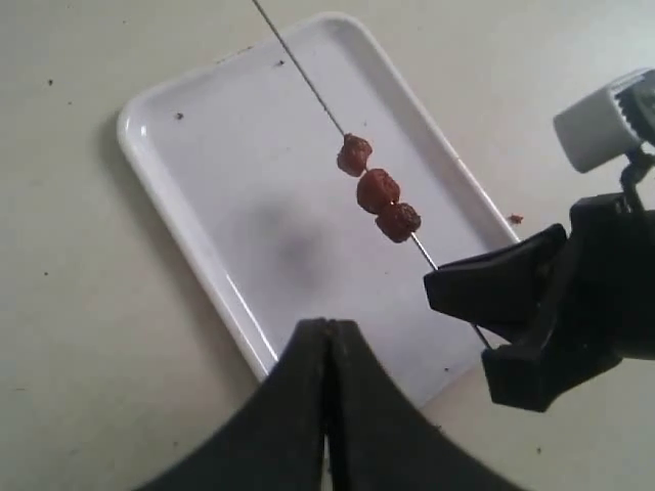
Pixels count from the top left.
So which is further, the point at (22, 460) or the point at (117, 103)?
point at (117, 103)

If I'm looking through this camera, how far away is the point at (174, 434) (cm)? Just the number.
28.8

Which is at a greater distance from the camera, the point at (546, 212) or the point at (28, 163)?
point at (546, 212)

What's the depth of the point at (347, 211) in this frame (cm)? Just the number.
34.1

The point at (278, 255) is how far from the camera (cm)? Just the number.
32.5

